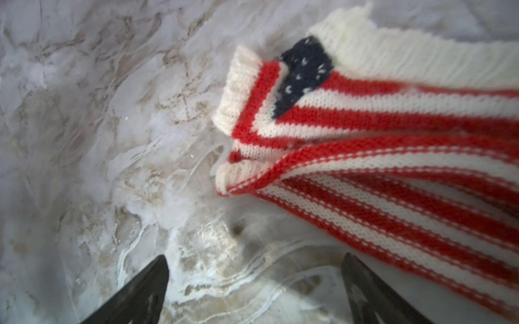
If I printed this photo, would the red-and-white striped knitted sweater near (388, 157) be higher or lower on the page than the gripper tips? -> higher
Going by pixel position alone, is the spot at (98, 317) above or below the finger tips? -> below
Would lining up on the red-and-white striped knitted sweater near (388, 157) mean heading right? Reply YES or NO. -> YES
